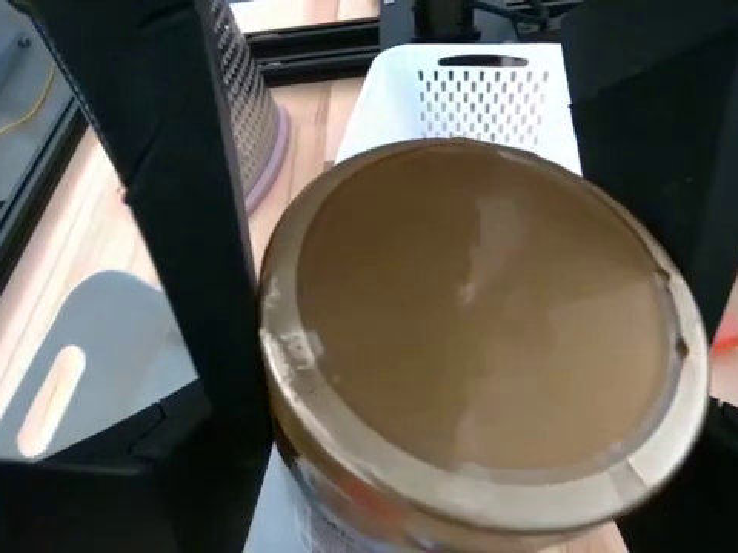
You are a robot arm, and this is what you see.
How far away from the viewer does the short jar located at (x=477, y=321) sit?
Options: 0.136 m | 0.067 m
0.067 m
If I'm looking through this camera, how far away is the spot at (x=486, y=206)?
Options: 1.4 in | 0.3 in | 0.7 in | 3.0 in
3.0 in
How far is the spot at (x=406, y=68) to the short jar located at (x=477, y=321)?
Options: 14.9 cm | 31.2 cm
31.2 cm
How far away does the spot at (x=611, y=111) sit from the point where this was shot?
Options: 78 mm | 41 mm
78 mm
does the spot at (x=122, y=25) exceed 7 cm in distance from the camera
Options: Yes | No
No
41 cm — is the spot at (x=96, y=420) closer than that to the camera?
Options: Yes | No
Yes
